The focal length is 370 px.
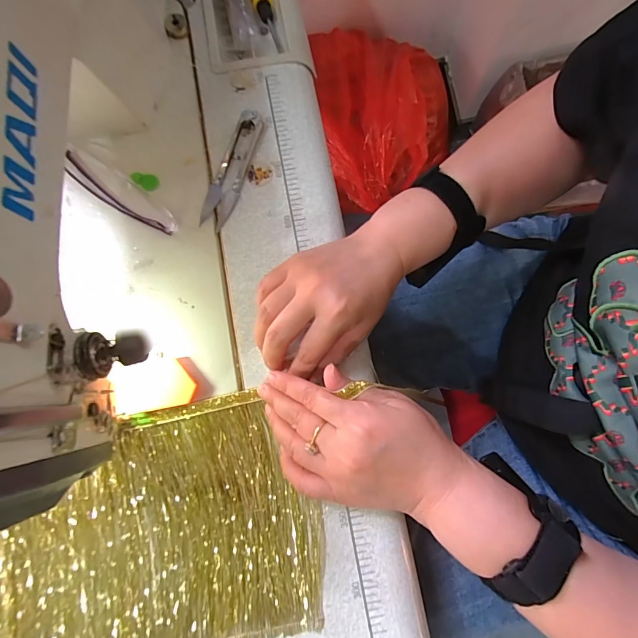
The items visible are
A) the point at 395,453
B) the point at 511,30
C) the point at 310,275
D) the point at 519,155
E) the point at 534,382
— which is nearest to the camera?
the point at 395,453

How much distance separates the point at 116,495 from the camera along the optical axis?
0.294m

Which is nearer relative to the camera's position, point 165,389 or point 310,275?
point 310,275

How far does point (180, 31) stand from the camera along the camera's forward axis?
0.374 m

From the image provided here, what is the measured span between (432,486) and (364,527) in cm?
8.0

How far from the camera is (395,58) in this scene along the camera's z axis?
92.9 centimetres

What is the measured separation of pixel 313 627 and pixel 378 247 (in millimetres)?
291

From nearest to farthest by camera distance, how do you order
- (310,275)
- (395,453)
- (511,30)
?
(395,453), (310,275), (511,30)

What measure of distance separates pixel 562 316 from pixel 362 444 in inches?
8.89

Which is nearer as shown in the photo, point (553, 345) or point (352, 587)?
point (352, 587)

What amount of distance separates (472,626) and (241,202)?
0.471 m

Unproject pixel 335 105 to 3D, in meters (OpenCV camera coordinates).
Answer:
(0.040, -0.513, 0.899)

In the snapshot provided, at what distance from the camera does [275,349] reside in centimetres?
26.9

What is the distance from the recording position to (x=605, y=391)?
0.853ft

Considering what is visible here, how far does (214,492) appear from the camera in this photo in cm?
29.3

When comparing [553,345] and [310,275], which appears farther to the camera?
[553,345]

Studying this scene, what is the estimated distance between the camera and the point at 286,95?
360 mm

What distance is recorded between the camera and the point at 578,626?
21.3 centimetres

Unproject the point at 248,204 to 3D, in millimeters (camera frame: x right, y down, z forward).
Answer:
(-64, -104, 340)

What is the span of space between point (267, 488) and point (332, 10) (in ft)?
3.528

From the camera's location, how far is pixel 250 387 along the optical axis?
12.07 inches

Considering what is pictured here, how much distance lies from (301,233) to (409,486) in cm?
22.1

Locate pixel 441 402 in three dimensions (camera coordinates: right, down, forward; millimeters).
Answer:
(193, 132, 580)
